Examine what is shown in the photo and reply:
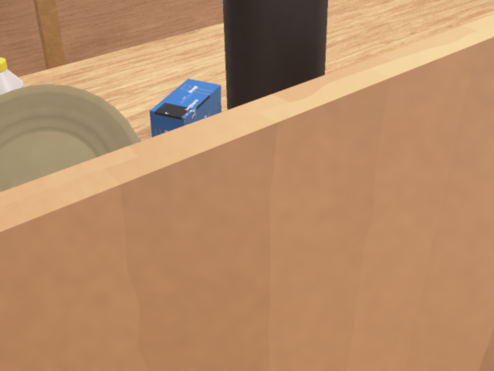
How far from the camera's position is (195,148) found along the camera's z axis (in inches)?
8.67

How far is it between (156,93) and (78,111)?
1.756ft

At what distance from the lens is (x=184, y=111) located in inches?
38.79

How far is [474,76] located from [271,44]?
0.352 feet

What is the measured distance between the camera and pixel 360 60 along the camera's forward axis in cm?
134.9

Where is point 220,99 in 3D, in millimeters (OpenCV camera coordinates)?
(-47, -152, 1082)

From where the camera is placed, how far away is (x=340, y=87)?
0.863 feet

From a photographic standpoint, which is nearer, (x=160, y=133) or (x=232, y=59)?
(x=232, y=59)

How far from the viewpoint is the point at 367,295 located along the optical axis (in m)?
0.354

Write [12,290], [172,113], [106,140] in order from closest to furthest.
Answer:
1. [12,290]
2. [106,140]
3. [172,113]

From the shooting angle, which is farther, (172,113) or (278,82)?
(172,113)

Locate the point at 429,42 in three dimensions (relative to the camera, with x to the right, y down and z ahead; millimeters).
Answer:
(91, -72, 307)

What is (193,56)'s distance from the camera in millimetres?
1365

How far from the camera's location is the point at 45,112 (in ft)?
2.255

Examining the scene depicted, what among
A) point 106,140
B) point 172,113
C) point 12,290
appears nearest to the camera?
point 12,290

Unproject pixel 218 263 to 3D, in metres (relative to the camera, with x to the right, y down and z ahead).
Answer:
(-0.012, 0.032, 0.253)

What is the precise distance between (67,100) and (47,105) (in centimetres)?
2.4

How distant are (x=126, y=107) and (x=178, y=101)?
18.2cm

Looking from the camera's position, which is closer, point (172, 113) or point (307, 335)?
point (307, 335)

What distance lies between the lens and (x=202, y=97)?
1.027 metres

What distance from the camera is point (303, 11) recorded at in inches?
12.60

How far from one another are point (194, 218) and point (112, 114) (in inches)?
18.56

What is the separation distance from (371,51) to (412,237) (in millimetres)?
1104
